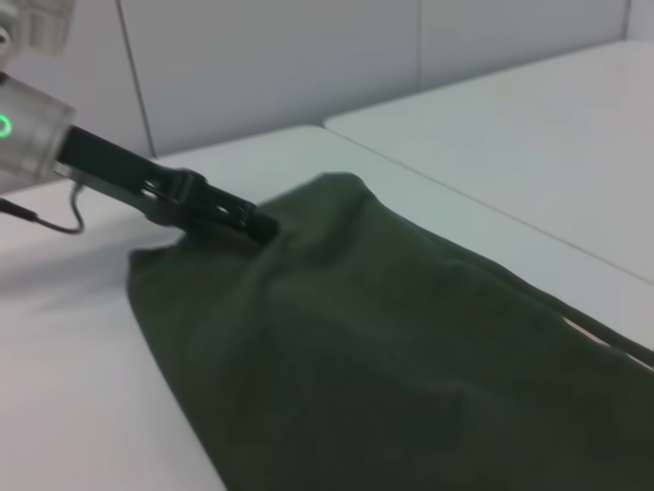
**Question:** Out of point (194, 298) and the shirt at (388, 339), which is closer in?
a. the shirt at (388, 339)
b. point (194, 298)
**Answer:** a.

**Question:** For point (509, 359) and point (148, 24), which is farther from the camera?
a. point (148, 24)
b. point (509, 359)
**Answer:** a.

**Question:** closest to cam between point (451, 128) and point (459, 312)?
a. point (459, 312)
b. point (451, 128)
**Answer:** a.

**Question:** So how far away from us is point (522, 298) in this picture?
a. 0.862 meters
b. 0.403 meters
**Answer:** b.

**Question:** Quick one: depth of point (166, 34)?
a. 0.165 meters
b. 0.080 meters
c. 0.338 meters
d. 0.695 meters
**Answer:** d.

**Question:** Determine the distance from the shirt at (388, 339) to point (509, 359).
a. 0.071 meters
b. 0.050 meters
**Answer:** a.

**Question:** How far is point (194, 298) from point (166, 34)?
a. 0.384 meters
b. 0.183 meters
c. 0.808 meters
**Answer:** a.

